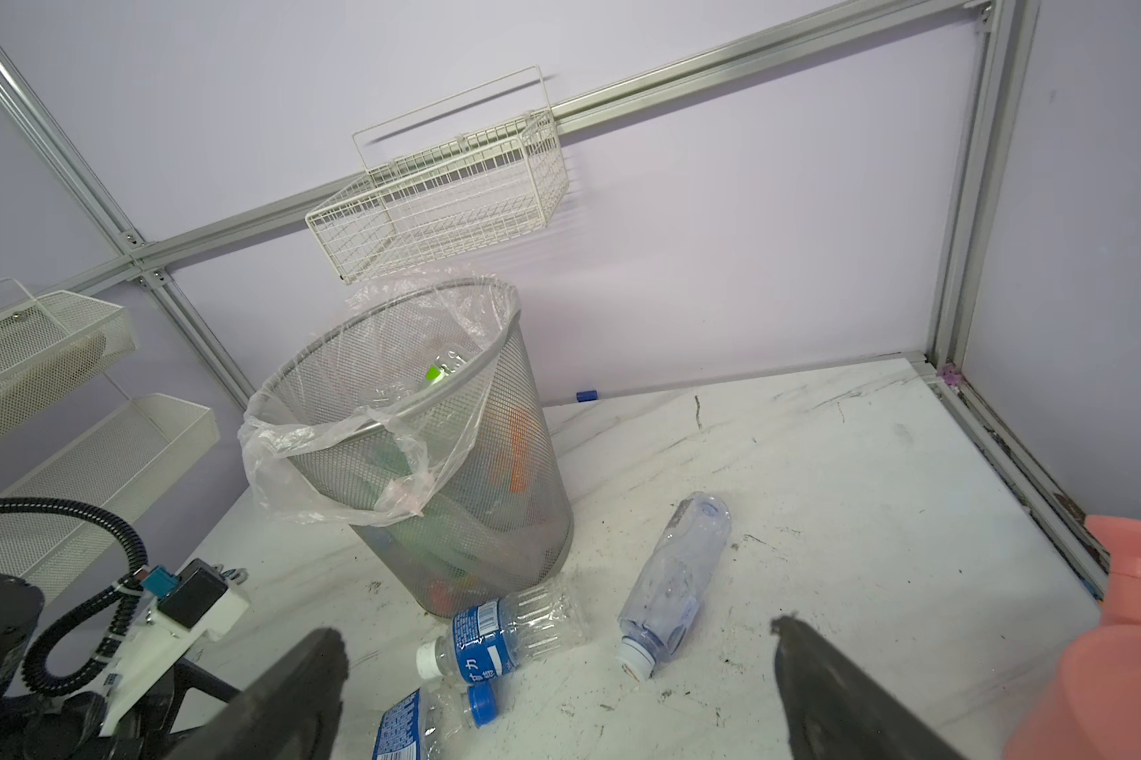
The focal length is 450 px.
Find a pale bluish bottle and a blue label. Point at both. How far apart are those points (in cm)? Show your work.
Pale bluish bottle: at (661, 609), depth ~ 40.2 cm
Blue label: at (482, 653), depth ~ 41.4 cm
Offset in the image plane ~ 16.7 cm
Depth offset = 41.4 - 40.2 = 1.2 cm
Total distance = sqrt(offset in the image plane**2 + depth offset**2) = sqrt(16.7**2 + 1.2**2) = 16.7 cm
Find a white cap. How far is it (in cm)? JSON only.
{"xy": [634, 656], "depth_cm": 38.3}
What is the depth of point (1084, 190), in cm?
39.5
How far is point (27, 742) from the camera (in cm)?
25.3
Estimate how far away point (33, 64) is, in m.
0.625
